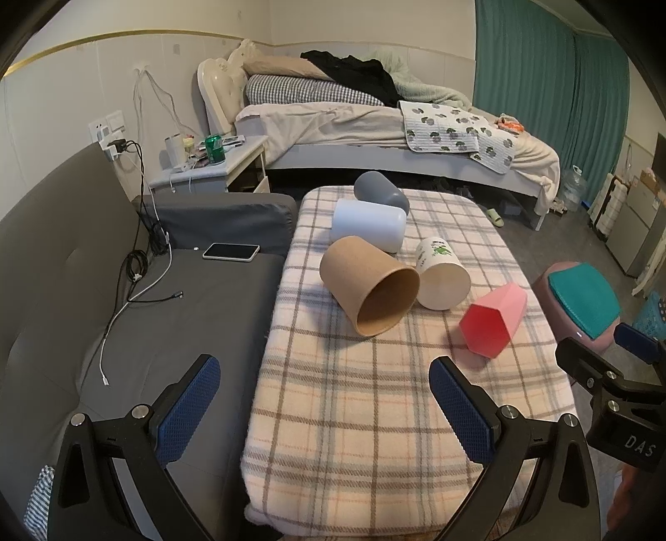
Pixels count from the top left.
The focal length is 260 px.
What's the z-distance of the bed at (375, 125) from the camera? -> Approx. 43.0 in.
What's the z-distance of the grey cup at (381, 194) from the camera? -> Approx. 15.6 in.
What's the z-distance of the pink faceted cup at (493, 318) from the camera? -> Approx. 8.6 in.
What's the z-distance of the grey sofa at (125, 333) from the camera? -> Approx. 20.1 in.
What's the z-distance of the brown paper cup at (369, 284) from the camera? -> Approx. 9.0 in.
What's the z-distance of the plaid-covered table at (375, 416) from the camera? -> Approx. 8.5 in.
